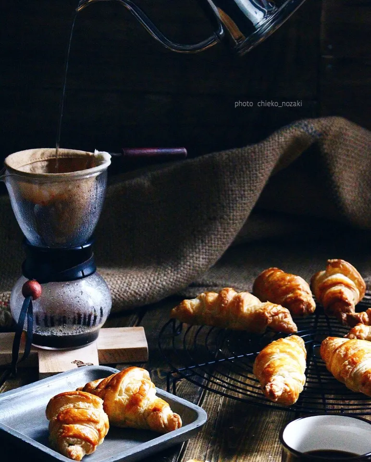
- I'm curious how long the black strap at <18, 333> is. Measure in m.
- ~0.070m
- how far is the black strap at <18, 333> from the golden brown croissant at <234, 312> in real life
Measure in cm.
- ~19.3cm
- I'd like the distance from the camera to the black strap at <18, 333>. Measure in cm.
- ~90.5cm
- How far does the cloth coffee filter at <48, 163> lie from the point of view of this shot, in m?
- ~0.950m
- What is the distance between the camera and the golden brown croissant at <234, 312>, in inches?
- ~37.1in
